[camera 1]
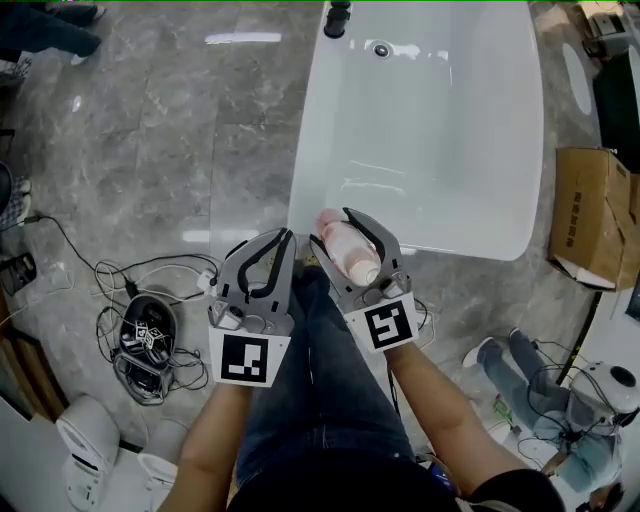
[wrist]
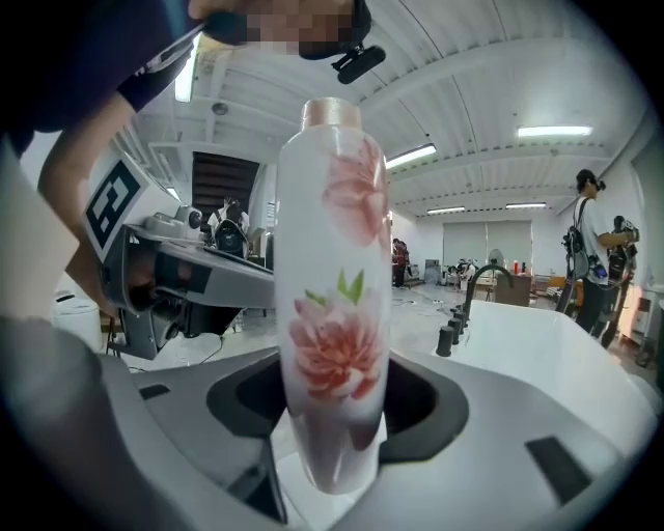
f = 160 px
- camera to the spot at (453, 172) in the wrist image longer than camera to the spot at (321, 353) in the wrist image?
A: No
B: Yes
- B
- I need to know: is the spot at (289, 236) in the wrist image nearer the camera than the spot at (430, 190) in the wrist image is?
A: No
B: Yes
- B
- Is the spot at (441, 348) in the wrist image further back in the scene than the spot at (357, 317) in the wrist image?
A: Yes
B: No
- A
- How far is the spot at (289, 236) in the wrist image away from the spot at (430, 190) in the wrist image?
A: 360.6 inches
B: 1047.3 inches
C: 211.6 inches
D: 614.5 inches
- C
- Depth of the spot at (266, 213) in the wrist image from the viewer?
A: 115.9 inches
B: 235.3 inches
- A
